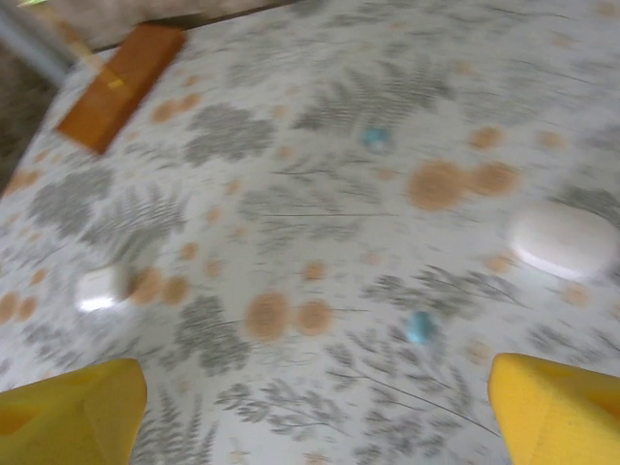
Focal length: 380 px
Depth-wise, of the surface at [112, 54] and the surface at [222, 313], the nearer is the surface at [222, 313].
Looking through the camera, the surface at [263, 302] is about 32.0 centimetres away.
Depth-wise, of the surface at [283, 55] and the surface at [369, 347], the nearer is the surface at [369, 347].
